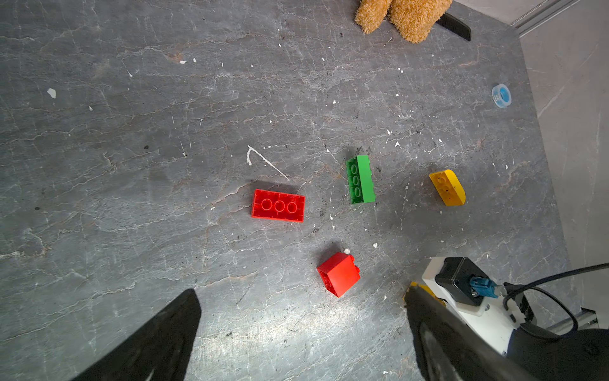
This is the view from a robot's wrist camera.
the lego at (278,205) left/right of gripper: left
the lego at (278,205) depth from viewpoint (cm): 26.7
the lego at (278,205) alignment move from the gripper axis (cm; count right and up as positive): (-3.2, -5.7)
